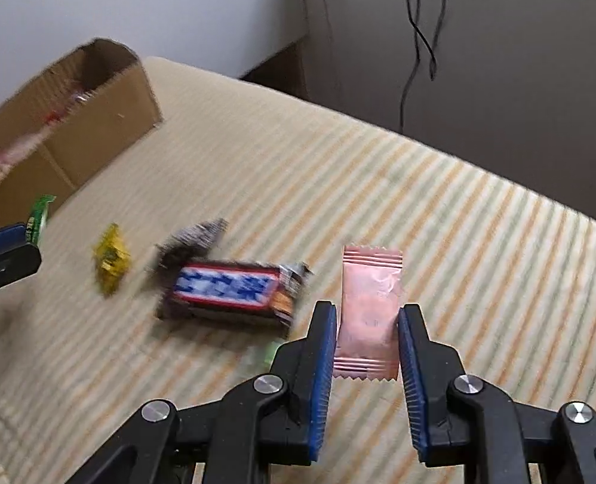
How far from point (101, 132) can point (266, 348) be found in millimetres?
214

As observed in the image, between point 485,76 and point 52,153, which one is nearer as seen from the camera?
point 52,153

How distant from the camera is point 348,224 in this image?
0.208 meters

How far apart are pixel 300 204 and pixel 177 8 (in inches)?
15.31

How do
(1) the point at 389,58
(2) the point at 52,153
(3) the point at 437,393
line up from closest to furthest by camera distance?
(3) the point at 437,393, (2) the point at 52,153, (1) the point at 389,58

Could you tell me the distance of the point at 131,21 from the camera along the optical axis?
0.373 meters

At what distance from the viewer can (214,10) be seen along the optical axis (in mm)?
456

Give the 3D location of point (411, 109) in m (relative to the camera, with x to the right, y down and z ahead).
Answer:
(0.189, -0.227, 0.578)

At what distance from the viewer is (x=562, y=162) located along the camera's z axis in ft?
1.425

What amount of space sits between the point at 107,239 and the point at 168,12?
0.354 m

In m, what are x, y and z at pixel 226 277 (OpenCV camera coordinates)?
(-0.036, 0.017, 0.180)

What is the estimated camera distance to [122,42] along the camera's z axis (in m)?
0.381

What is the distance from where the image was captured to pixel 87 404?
17.1 centimetres

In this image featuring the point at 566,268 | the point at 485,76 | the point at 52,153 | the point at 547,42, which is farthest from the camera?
the point at 485,76

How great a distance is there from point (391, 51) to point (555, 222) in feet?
1.485

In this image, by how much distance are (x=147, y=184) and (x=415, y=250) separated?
194mm

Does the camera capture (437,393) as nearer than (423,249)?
Yes

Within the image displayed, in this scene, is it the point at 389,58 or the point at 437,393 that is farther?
the point at 389,58

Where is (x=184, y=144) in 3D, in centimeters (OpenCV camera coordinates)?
(-9.2, -7.5, 27.5)

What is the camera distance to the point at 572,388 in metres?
0.131

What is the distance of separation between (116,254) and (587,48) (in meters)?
0.527

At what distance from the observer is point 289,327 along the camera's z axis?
0.178m

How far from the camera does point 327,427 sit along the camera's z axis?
151 millimetres
